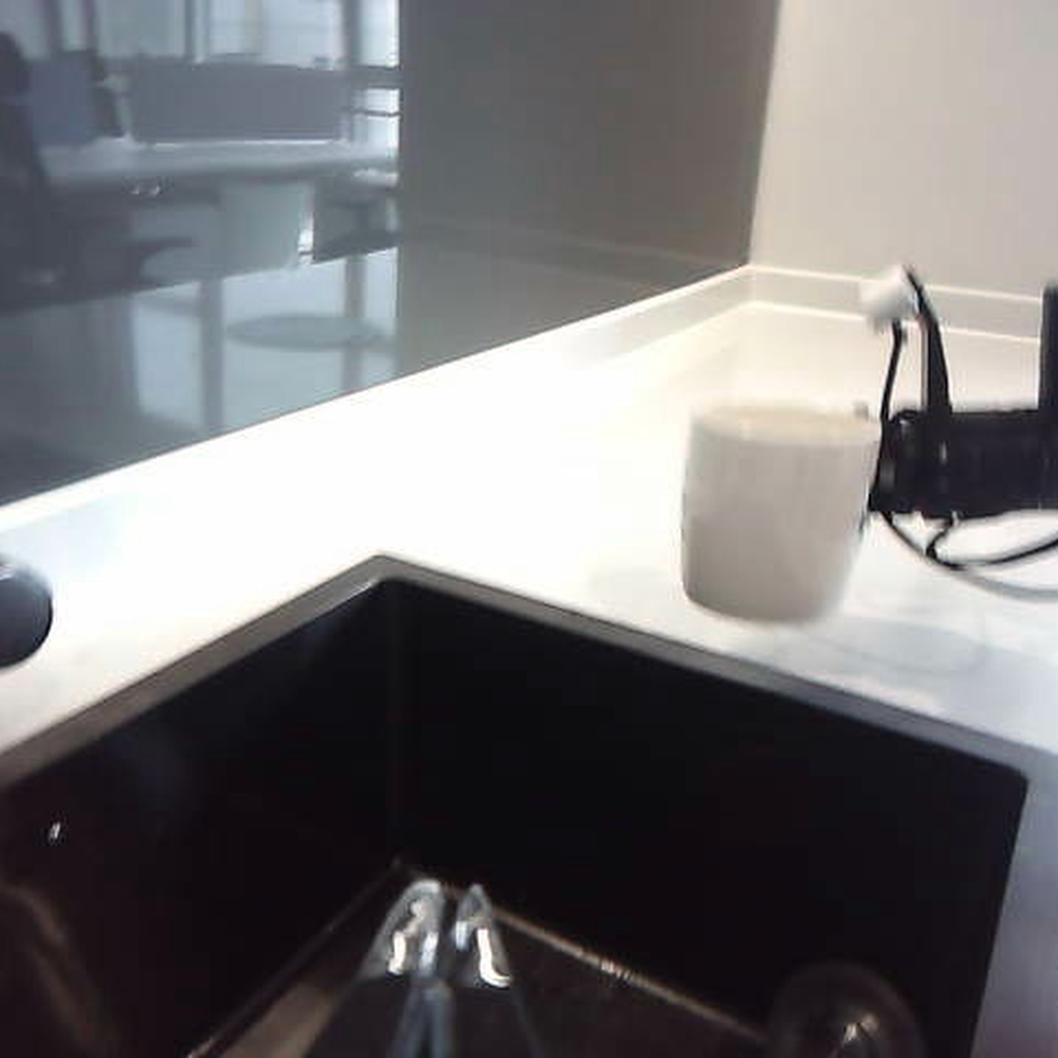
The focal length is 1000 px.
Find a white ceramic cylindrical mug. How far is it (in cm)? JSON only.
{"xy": [779, 474], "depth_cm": 42.5}
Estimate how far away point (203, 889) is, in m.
0.498
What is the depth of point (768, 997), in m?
0.526
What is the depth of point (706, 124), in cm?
119.9
